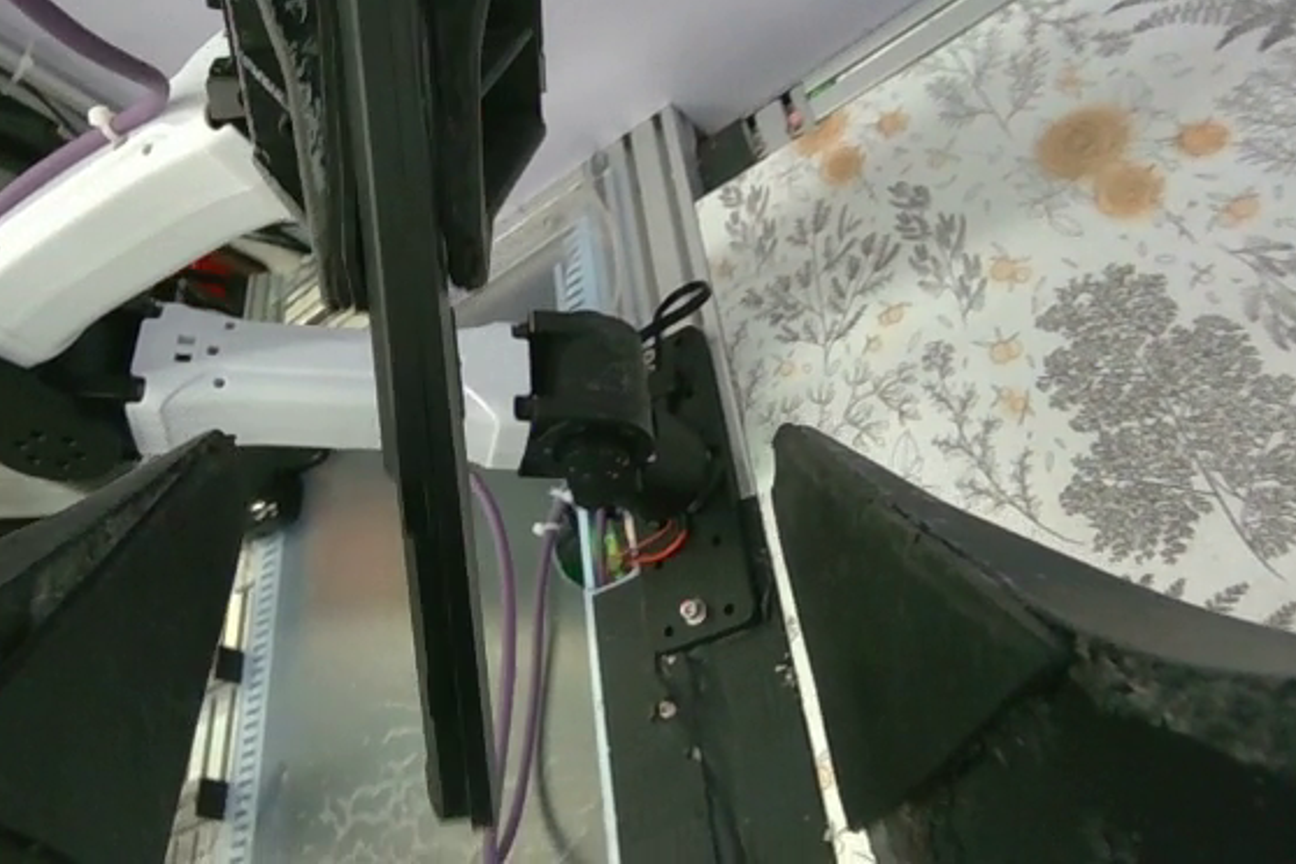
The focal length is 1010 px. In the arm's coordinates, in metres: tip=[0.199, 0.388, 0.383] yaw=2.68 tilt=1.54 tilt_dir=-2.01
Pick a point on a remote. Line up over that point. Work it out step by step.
Remote: at (414, 423)
Where the gripper would land: (1213, 821)
Error right in the picture ≈ -0.010 m
Error up in the picture ≈ 0.003 m
Picture right, in the arm's axes = (cos(yaw), sin(yaw)) = (cos(2.68), sin(2.68)) = (-0.895, 0.445)
Picture up, in the arm's axes = (-sin(yaw), cos(yaw)) = (-0.445, -0.895)
Move = error right × picture right + error up × picture up = -0.010 × (-0.895, 0.445) + 0.003 × (-0.445, -0.895) = (0.008, -0.007) m
New position = tip + move = (0.199, 0.388) + (0.008, -0.007) = (0.207, 0.381) m
Length of the move = √(0.008² + (-0.007)²) = 0.011 m
Already lined up (within 0.02 m)? 0.011 < 0.02, so yes
